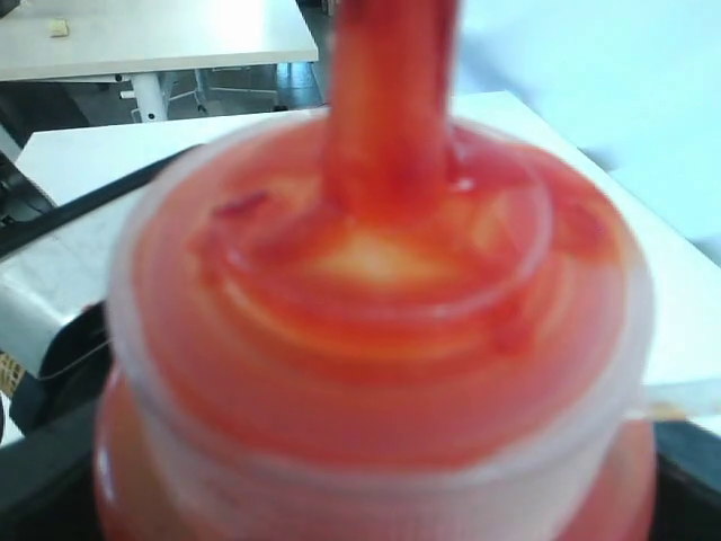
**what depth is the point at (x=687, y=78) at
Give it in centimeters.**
about 53 cm

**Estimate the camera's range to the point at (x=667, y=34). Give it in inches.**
about 21 in

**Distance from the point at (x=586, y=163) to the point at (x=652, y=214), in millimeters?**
about 119 mm

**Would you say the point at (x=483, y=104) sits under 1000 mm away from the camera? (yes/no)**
yes

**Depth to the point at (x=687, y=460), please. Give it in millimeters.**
about 80 mm

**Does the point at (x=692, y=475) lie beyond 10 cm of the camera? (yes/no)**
no

